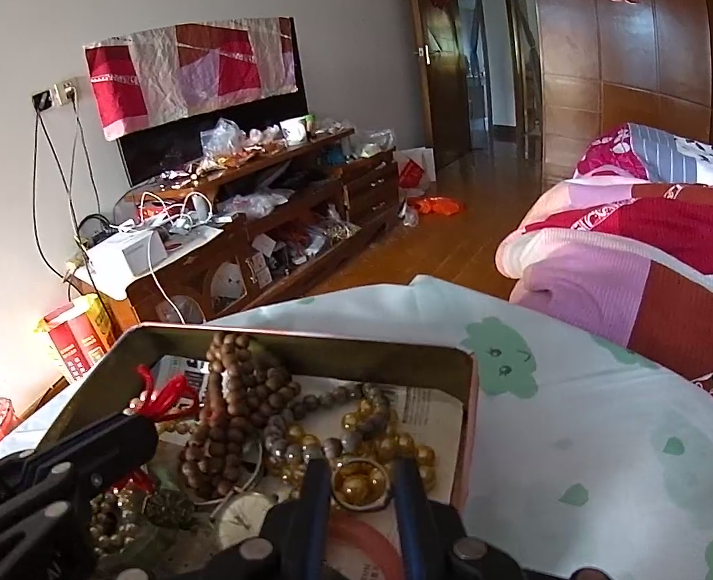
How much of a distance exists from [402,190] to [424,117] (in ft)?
3.300

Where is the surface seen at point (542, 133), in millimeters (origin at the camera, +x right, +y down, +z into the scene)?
(1277, -1153, 2520)

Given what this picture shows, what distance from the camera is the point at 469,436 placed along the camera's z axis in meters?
0.134

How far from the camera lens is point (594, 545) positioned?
120mm

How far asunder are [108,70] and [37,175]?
1.305ft

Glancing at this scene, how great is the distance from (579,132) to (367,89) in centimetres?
141.6

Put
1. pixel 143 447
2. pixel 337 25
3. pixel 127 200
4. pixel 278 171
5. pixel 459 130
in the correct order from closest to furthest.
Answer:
1. pixel 143 447
2. pixel 127 200
3. pixel 278 171
4. pixel 337 25
5. pixel 459 130

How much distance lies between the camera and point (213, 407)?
179 millimetres

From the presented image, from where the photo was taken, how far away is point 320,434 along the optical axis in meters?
0.190

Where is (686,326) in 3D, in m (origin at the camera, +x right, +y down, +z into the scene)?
(0.310, 0.017, 0.291)

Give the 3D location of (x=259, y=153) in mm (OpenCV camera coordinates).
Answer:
(-311, -455, 1261)

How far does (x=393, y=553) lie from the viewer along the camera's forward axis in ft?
0.431

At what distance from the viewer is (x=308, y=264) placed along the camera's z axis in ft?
5.035

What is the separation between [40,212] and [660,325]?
1524mm

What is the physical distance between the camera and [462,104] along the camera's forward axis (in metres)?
3.281

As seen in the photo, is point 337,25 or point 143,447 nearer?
point 143,447

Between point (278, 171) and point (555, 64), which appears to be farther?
point (555, 64)

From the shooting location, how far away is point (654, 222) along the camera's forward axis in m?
0.510

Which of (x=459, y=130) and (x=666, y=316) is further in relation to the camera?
(x=459, y=130)

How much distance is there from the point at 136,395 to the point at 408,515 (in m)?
0.205

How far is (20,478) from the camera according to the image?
9.0 centimetres

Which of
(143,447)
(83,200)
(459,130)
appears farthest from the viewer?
(459,130)

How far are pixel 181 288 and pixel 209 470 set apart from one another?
102.0 cm
